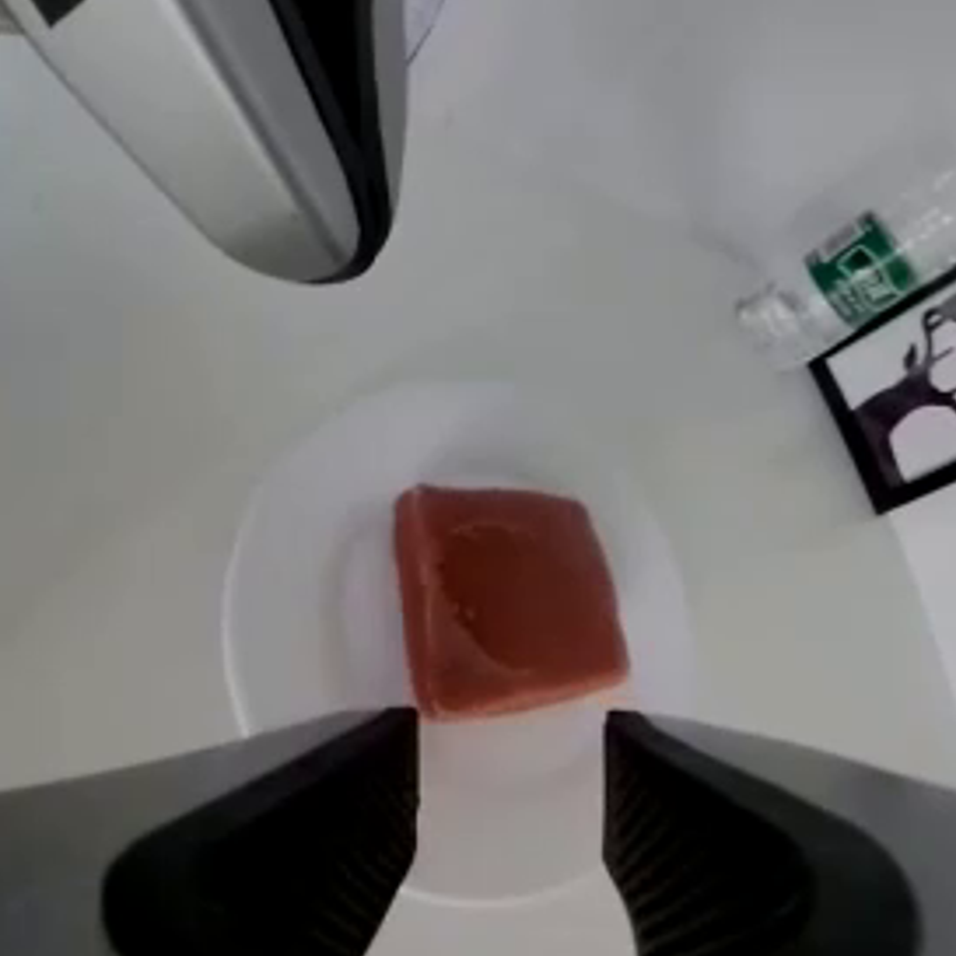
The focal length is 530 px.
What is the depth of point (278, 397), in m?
0.147
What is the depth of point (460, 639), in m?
0.120
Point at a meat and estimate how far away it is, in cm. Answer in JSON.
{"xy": [502, 576], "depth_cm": 13.4}
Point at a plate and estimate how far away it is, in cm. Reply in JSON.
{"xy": [309, 618], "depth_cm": 12.1}
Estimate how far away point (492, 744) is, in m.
0.132
